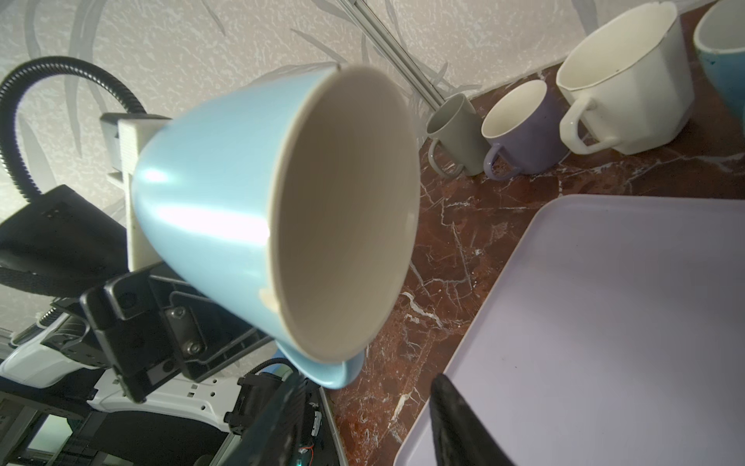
- If the image is given a quarter turn clockwise, would the light-blue mug at (x=275, y=183) end up below or above the handle at (x=583, y=104)?
= above
- If a line-scan sensor read this frame column by column starting from the right edge, which would it capture first, the light-blue mug at (x=275, y=183) or the handle at (x=583, y=104)?
= the handle
- Does the light-blue mug at (x=275, y=183) miss out on being the more distant of it and the handle at (x=583, y=104) from the lens?
= yes
